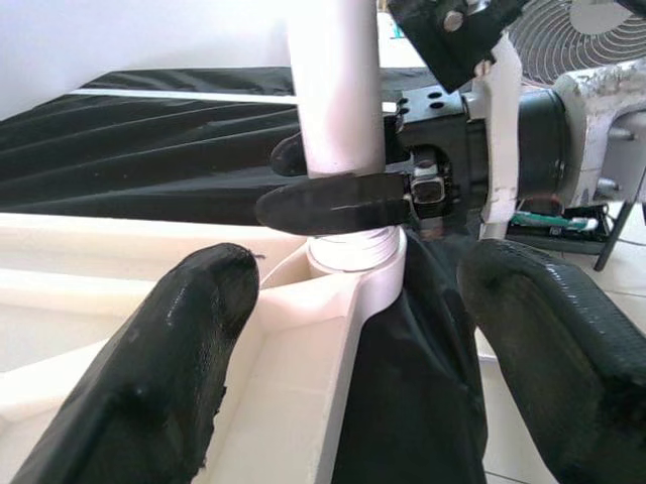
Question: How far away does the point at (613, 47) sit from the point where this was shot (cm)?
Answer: 39.4 cm

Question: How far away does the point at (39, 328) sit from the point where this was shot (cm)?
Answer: 19.0 cm

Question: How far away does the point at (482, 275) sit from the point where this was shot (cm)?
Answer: 8.6 cm

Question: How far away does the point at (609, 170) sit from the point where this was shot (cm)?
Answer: 15.0 cm

